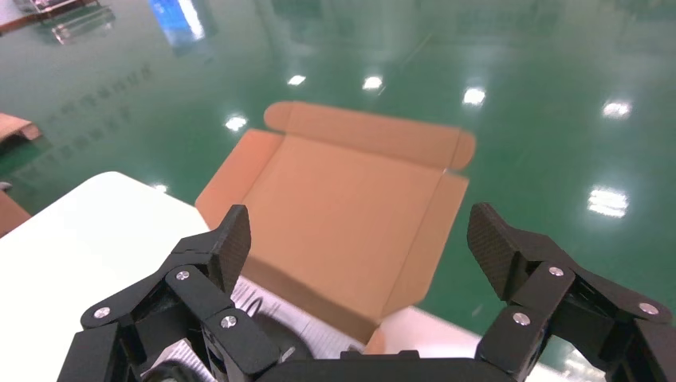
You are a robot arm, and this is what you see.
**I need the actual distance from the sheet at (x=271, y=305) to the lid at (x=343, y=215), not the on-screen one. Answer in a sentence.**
Taking depth into account, the sheet at (x=271, y=305) and the lid at (x=343, y=215) are 14.6 centimeters apart.

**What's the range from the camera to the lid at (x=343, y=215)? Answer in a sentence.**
The lid at (x=343, y=215) lies at roughly 40.8 centimeters from the camera.

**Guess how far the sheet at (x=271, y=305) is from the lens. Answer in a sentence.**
The z-distance from the camera to the sheet at (x=271, y=305) is 42.9 centimeters.

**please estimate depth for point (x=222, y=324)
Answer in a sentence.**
The camera is separated from point (x=222, y=324) by 8.1 centimeters.

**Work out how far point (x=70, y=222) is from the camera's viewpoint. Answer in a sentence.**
The photo places point (x=70, y=222) at a depth of 61.3 centimeters.

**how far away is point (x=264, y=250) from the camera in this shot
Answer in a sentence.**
Looking through the camera, point (x=264, y=250) is about 40.7 centimeters away.

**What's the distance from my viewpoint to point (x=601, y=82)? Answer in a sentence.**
From where the picture was taken, point (x=601, y=82) is about 60.8 centimeters away.

